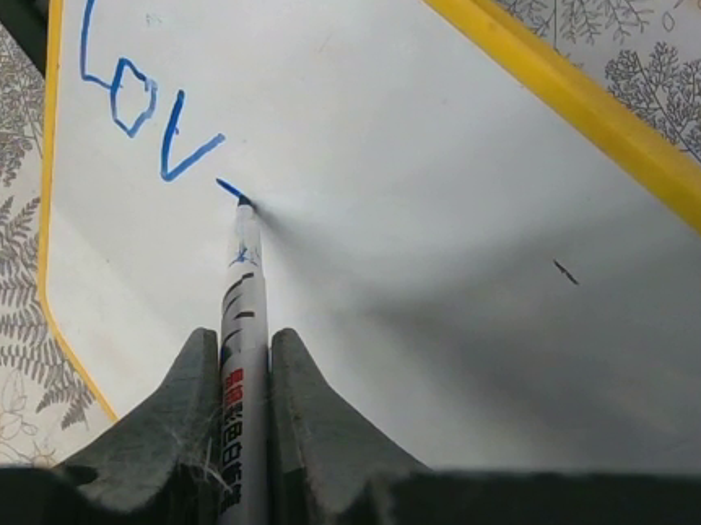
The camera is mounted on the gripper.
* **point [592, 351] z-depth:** 13.0 cm
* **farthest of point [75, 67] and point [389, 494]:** point [75, 67]
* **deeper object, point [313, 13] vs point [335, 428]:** point [313, 13]
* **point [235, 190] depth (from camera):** 18.9 cm
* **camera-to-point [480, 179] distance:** 13.3 cm
